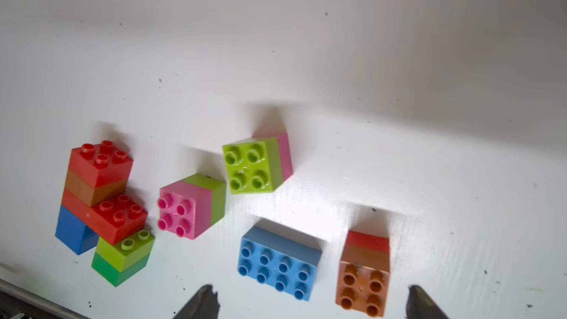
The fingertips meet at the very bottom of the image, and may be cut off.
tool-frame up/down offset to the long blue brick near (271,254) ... Down by 0.058 m
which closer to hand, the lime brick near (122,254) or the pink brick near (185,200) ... The pink brick
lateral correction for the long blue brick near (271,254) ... Left
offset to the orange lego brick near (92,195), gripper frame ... Left by 0.189 m, then down by 0.035 m, then forward by 0.118 m
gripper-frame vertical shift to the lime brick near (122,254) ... Down by 0.081 m
